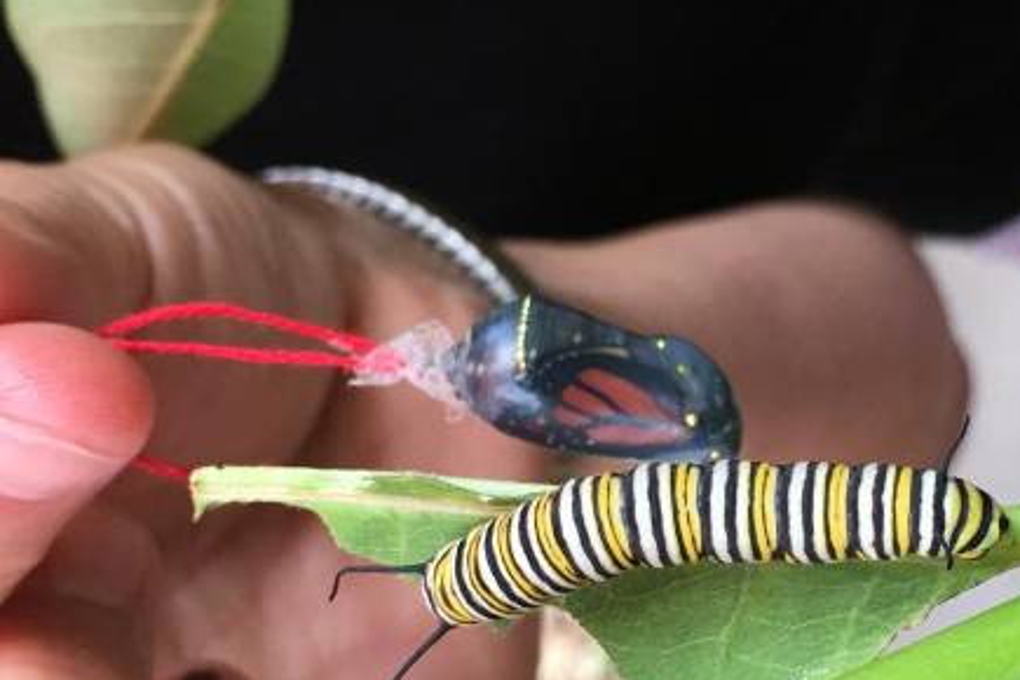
1. How far does the red thread at pixel (275,322) lie from the point of view of this shot? [inches] Roughly is fine. Spell it out.
seven inches
